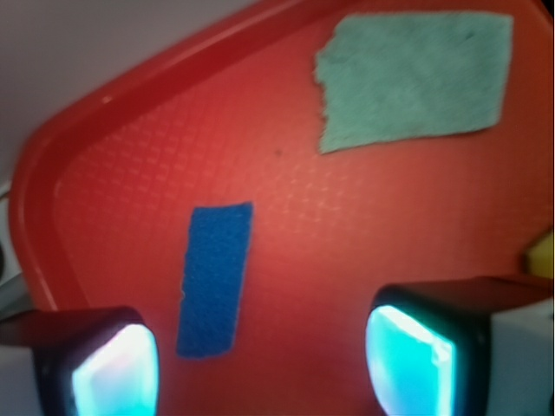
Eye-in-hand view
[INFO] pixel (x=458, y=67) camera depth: 0.15 m
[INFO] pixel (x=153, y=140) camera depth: 0.16 m
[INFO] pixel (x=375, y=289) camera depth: 0.14 m
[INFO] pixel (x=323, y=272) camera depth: 0.15 m
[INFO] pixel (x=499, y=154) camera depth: 0.15 m
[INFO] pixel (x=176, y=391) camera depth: 0.14 m
